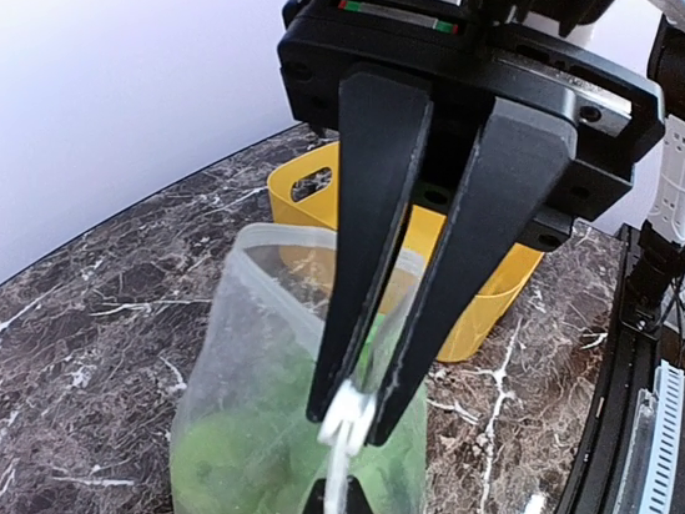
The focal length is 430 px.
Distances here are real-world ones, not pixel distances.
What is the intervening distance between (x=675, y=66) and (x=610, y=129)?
1.078 ft

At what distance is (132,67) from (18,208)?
27.7cm

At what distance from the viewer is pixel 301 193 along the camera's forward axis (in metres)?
0.698

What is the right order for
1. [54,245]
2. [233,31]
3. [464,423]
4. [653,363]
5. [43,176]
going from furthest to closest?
[233,31] → [54,245] → [43,176] → [653,363] → [464,423]

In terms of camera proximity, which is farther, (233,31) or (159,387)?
(233,31)

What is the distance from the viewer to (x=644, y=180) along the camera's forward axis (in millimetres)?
648

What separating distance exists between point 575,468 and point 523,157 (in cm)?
39.4

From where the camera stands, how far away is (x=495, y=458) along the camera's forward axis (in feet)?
1.157

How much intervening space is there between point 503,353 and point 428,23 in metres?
0.431

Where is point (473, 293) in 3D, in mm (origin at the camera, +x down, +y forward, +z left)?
(7, 82, -26)

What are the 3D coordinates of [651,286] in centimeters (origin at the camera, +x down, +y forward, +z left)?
(3.8, 49.4, -43.6)

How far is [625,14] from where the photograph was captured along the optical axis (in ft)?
1.770

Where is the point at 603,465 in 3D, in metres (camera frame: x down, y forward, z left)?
(0.207, 0.339, -0.264)

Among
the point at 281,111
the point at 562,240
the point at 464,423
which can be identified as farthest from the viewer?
the point at 281,111

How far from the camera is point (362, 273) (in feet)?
0.286

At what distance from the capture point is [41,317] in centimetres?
44.0

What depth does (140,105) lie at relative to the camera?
24.00 inches

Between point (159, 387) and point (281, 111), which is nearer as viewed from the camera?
point (159, 387)

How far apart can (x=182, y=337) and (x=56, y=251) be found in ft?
0.946

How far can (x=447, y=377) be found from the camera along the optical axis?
0.425m

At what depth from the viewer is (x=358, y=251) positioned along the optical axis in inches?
3.44

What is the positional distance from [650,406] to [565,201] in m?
0.435

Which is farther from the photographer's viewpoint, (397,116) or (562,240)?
(562,240)
